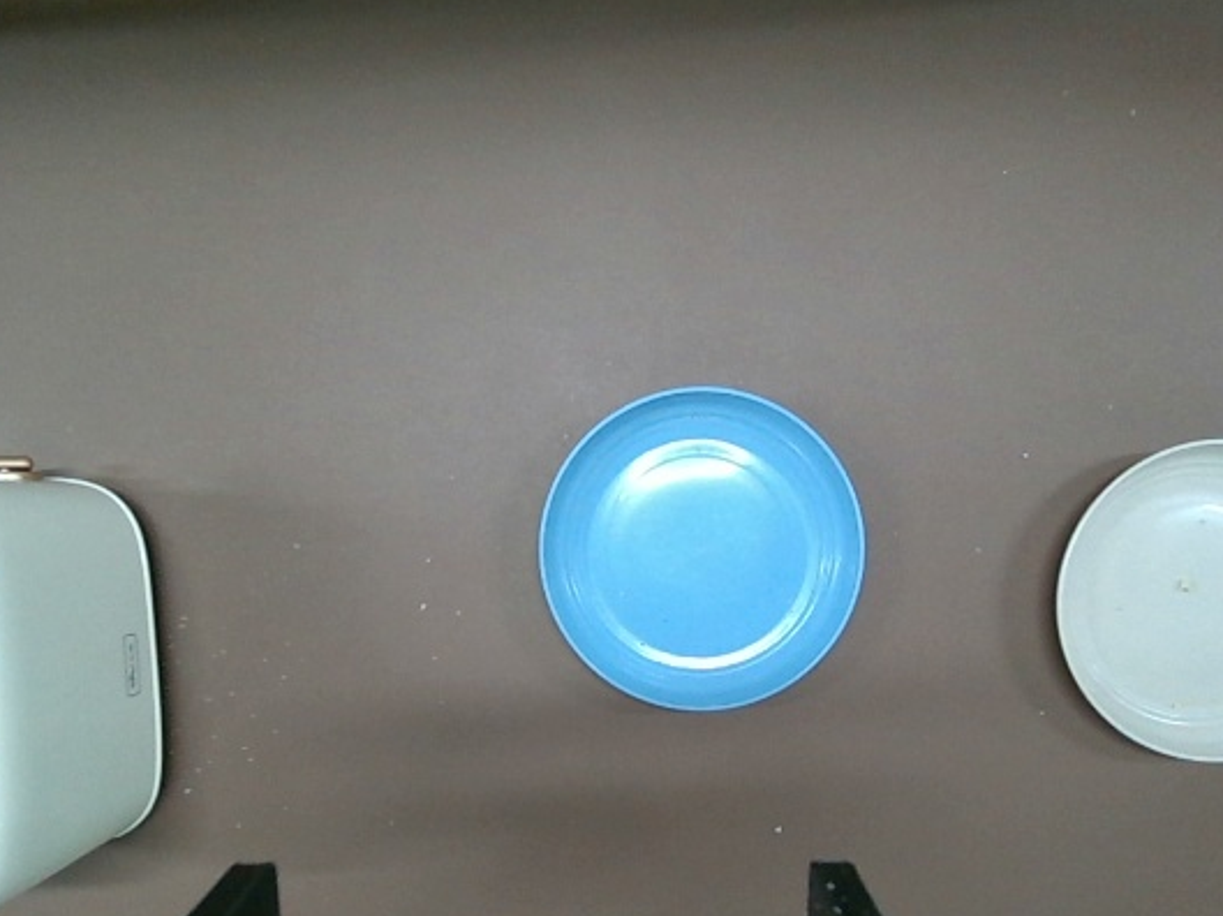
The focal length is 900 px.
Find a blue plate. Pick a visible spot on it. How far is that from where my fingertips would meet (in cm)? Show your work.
Where the fingertips would meet: pixel (547, 880), depth ≈ 16.4 cm
Blue plate: pixel (701, 530), depth ≈ 56.3 cm
Ahead = object depth − fingertip depth = 56.3 − 16.4 = 39.9 cm
Right of the fingertips ≈ 7.2 cm
Down from the fingertips ≈ -6.9 cm
Distance = √(ahead² + right² + down²) = √(39.9² + 7.2² + (-6.9)²) = 41.1 cm
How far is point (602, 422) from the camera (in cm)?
54.6
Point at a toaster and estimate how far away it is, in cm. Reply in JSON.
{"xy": [12, 567], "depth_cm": 44.6}
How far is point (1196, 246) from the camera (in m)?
0.559
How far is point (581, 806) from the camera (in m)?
0.580
